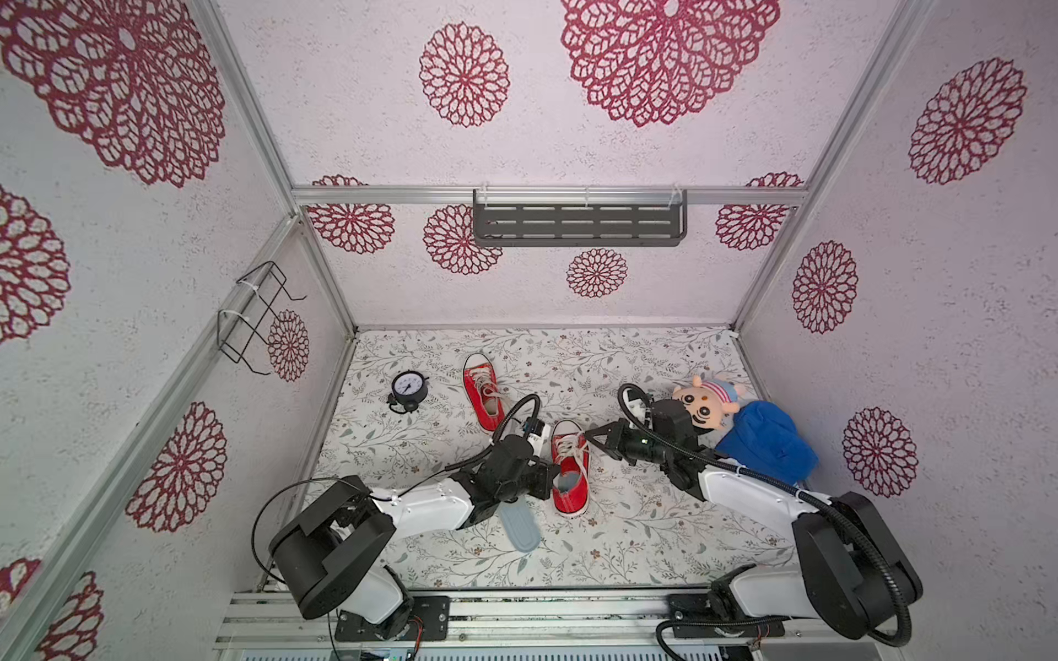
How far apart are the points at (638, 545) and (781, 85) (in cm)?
95.4
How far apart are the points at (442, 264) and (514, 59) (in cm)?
50.5
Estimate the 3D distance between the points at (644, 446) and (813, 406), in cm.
52.3
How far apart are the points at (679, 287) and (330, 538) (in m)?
1.057
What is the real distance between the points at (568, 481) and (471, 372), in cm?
40.8
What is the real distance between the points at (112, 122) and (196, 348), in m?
0.328
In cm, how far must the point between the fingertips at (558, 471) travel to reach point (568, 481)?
4.9
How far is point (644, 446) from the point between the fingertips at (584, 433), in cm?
14.1
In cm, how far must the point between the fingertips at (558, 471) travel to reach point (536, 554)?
16.9
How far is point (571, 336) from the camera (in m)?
1.218
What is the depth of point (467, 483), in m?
0.660
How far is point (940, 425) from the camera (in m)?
0.676
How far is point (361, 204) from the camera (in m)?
0.979
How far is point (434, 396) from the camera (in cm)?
108.0
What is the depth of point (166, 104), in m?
0.637
